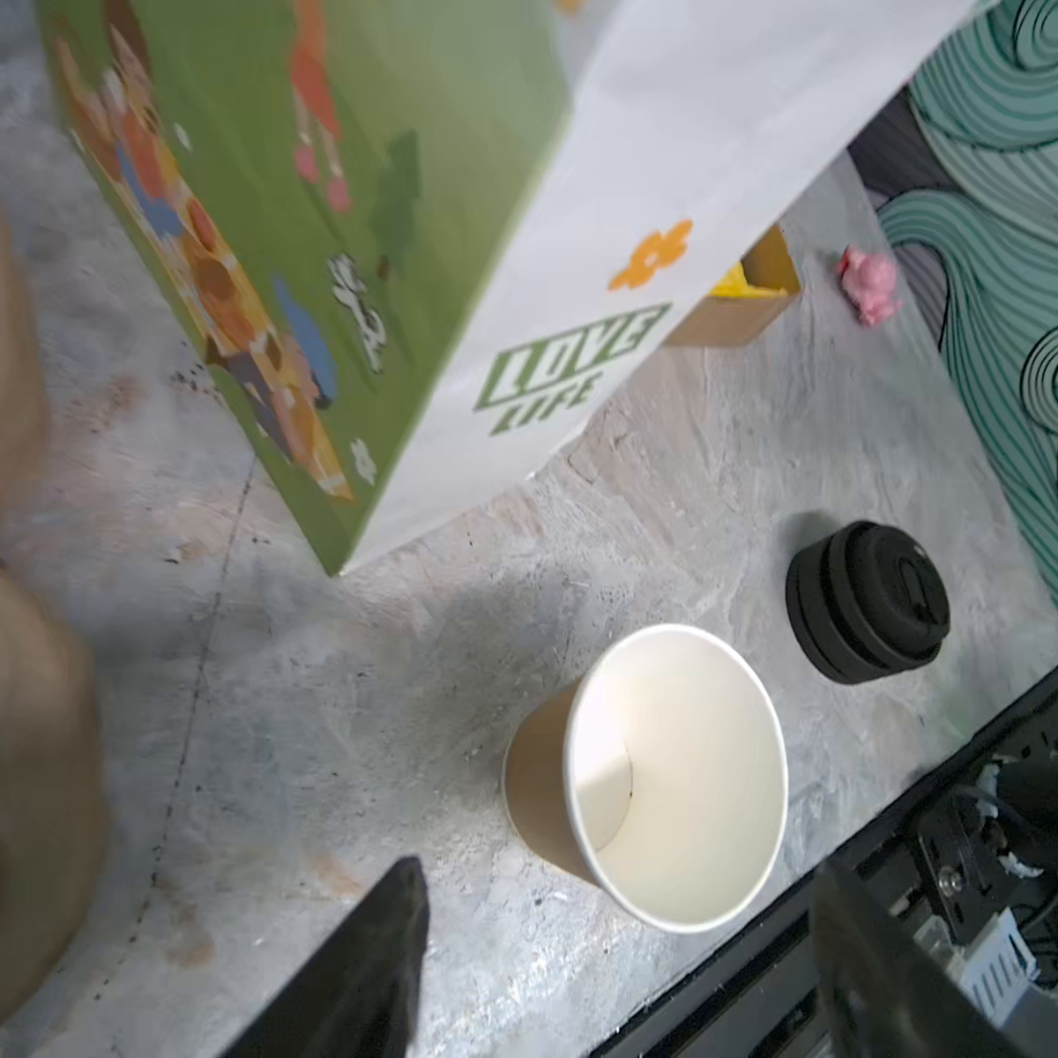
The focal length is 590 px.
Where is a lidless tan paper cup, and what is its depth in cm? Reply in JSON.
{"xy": [645, 773], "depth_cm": 27.1}
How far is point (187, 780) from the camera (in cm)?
19.8
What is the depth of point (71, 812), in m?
0.130
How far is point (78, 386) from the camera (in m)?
0.217
